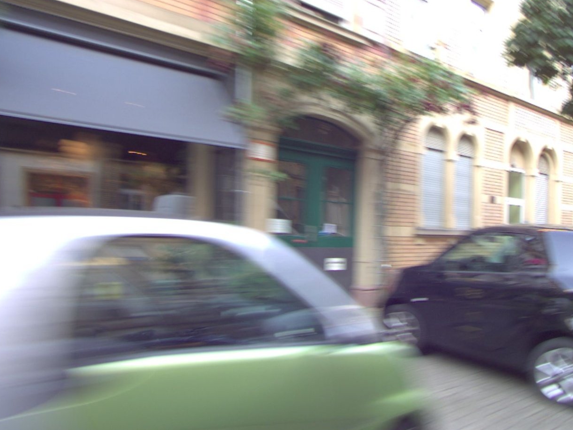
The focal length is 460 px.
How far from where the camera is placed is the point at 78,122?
483 centimetres

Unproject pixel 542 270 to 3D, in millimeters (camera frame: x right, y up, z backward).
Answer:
(2311, -479, -3970)

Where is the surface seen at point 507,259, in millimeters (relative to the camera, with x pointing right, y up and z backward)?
(2165, -422, -4353)

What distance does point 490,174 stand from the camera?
1068 cm

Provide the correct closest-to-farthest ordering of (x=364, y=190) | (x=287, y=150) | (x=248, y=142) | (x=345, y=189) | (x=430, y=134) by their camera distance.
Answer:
(x=248, y=142), (x=287, y=150), (x=364, y=190), (x=345, y=189), (x=430, y=134)

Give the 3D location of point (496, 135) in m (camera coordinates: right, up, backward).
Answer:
(5.07, 1.83, -10.82)

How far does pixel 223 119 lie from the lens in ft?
19.7

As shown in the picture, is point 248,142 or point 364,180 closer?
point 248,142

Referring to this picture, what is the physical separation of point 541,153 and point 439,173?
4.77m

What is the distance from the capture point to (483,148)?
34.4 ft

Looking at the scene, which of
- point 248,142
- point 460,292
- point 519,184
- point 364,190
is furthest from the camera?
point 519,184

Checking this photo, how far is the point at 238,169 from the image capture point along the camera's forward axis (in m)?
6.81

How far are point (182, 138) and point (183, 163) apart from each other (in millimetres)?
1386

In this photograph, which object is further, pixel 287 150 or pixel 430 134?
pixel 430 134

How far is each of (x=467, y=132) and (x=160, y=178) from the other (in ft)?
23.1

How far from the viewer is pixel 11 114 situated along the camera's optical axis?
4441 millimetres

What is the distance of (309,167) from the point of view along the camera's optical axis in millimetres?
7781

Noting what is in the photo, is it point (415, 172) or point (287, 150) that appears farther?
point (415, 172)

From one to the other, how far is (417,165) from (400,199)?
2.74 feet

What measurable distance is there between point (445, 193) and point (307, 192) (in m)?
3.78

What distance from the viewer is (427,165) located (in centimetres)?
958

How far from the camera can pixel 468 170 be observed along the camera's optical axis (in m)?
10.4

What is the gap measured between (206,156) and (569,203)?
37.7ft
